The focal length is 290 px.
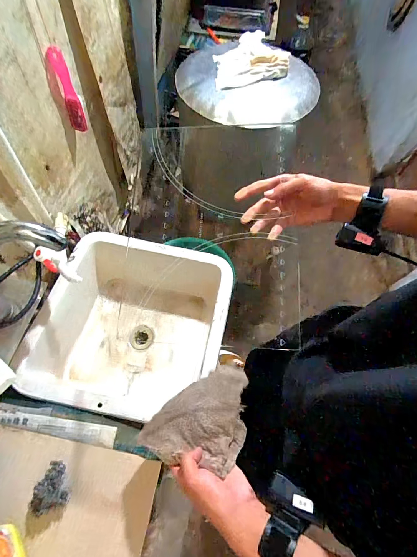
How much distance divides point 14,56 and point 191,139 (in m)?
0.511

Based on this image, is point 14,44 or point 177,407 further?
point 14,44

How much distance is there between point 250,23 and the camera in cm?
166.5

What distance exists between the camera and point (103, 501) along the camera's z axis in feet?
1.608

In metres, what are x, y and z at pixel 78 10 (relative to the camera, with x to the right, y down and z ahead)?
(-0.301, -0.618, 0.668)

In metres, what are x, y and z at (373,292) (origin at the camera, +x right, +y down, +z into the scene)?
(0.813, 0.067, 1.425)

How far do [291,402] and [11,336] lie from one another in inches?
20.57

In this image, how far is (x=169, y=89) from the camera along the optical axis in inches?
44.98

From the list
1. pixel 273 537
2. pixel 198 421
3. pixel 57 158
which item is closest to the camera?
pixel 273 537

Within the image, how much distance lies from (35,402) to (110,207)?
760 mm

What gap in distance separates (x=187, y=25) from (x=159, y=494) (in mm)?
2055

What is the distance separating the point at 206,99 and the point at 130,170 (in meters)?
0.451

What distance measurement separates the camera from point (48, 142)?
0.682m

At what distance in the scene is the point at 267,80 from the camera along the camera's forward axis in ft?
2.792

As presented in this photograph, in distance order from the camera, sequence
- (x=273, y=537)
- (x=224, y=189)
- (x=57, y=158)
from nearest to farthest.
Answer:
1. (x=273, y=537)
2. (x=57, y=158)
3. (x=224, y=189)

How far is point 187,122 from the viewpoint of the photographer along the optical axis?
0.903 metres

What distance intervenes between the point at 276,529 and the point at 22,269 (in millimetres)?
669

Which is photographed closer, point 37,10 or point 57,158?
point 37,10

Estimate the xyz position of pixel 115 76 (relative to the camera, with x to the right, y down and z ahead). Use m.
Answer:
(-0.280, -0.604, 0.867)

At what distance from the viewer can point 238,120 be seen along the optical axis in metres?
0.813

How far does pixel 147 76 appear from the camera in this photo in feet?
3.549

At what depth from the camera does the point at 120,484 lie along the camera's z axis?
50.5cm

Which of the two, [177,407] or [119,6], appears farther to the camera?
[119,6]
